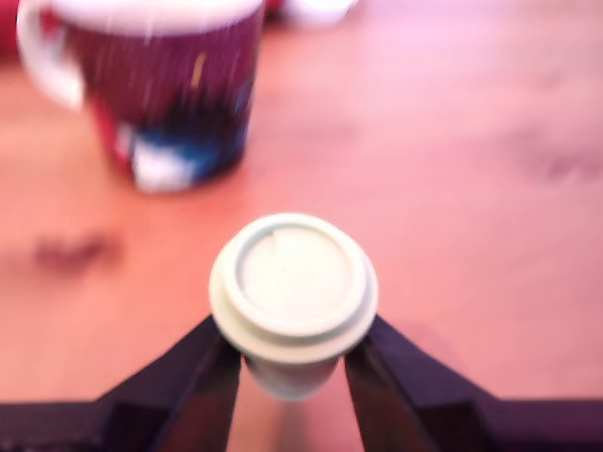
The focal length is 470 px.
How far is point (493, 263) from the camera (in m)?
0.193
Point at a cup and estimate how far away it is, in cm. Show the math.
Location: (294, 289)
Edge pixels: (233, 238), (346, 352)
Size in pixels = √((346 - 233)² + (352 - 238)²) = 161 px
Real size ≈ 3.4 cm
Depth = focal length × real size / size in pixels = 470 × 3.4 / 161 = 9.9 cm
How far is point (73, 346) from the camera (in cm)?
15.8
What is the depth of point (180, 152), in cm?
19.7
